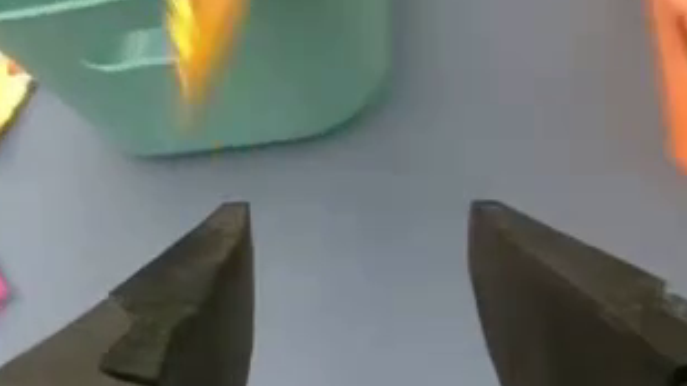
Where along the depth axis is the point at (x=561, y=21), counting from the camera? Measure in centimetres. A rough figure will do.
34 centimetres
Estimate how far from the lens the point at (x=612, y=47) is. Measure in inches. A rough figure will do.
13 inches
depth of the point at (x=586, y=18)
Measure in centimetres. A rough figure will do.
34 centimetres
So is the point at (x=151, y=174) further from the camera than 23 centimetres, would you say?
yes
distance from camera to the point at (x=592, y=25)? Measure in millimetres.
336 millimetres
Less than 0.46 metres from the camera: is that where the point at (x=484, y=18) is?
yes
